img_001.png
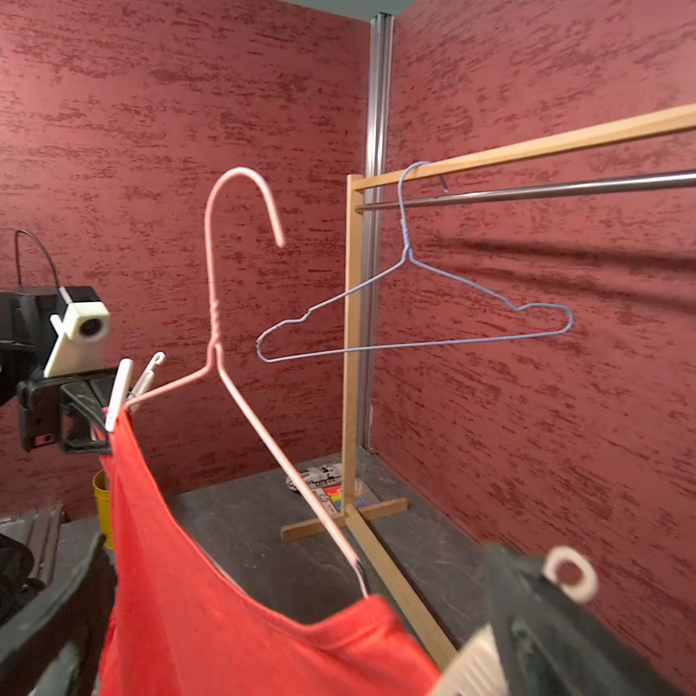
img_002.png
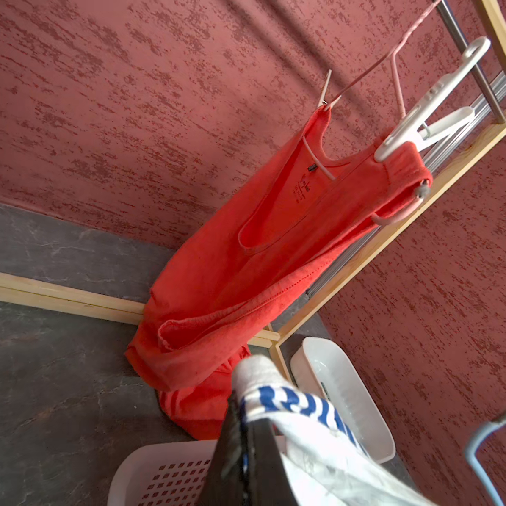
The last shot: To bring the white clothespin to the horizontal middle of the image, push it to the left.
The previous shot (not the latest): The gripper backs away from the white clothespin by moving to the right.
